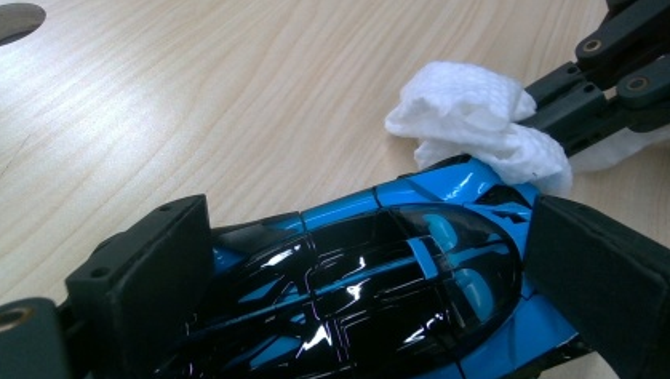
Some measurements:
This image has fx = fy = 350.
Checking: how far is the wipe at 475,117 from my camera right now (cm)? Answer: 11.4cm.
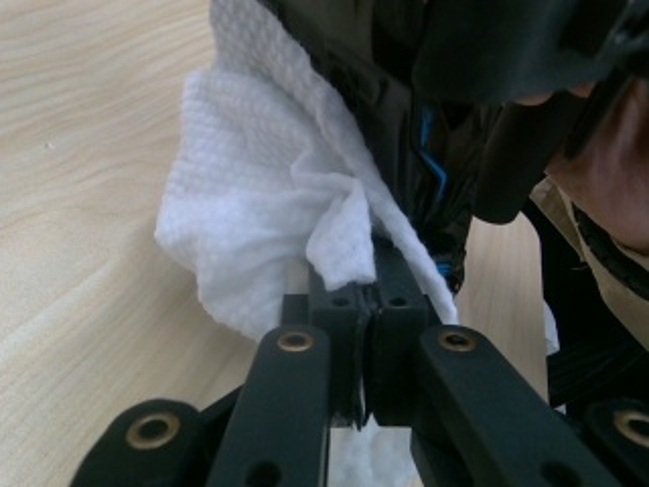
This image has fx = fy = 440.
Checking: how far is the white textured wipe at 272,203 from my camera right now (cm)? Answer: 10.9cm.
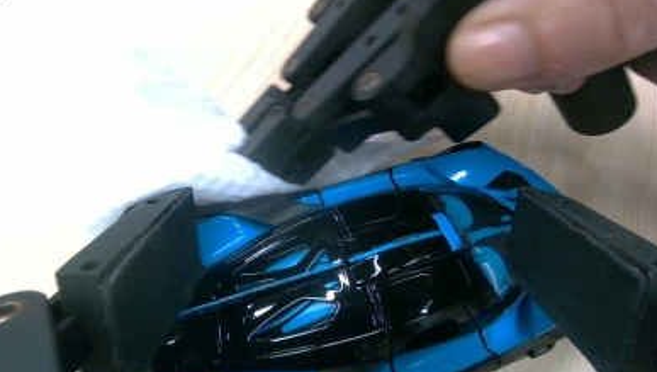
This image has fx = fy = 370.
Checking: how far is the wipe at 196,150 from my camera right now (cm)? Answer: 10.3cm.
